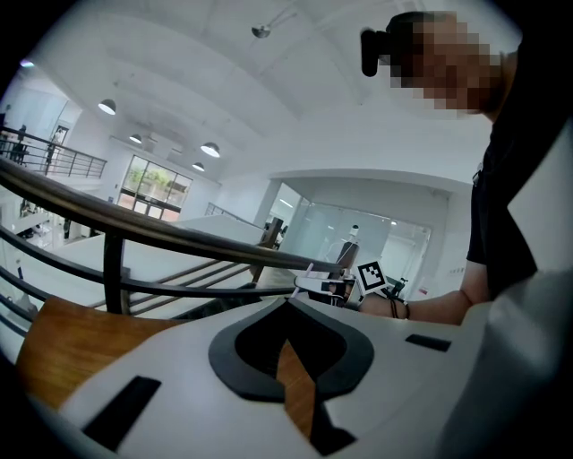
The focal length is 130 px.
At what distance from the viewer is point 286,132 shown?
286.7 centimetres

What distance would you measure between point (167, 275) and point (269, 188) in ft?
9.185

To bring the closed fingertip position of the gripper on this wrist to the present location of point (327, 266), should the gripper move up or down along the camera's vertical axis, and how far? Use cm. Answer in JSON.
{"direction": "down", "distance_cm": 26.0}

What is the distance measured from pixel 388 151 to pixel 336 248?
8.806 feet

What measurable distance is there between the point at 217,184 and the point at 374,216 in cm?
695.6

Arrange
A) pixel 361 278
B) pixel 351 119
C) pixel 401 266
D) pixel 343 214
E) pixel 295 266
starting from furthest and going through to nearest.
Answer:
1. pixel 401 266
2. pixel 343 214
3. pixel 351 119
4. pixel 295 266
5. pixel 361 278

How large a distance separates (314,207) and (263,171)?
2.069m

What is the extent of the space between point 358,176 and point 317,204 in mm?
2732

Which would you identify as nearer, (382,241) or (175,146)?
(382,241)

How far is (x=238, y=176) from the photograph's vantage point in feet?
13.911

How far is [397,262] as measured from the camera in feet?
14.188

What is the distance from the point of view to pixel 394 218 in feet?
8.816

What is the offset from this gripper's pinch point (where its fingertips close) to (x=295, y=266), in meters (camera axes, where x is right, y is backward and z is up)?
(0.059, -0.703, -0.167)

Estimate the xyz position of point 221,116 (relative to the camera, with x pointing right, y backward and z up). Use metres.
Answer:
(-1.826, -3.013, 3.313)

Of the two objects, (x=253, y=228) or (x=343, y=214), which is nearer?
(x=253, y=228)

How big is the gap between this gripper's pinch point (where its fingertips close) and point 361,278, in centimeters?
19.9

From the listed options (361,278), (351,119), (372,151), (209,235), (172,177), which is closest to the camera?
(361,278)

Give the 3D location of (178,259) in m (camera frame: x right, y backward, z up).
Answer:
(-1.523, -1.636, -0.412)

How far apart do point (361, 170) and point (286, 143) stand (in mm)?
1974

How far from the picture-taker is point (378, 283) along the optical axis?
233mm

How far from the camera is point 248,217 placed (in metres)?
3.544

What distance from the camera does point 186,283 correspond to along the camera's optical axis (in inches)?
67.57

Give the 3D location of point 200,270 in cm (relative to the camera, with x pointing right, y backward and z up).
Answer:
(-129.3, -185.8, -60.9)

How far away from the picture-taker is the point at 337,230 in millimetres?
3592

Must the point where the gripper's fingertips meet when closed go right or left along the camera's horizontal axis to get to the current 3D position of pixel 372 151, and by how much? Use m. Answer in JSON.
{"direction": "right", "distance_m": 1.064}

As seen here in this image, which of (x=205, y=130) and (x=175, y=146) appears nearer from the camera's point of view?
(x=205, y=130)

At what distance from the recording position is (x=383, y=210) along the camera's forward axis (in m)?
2.682
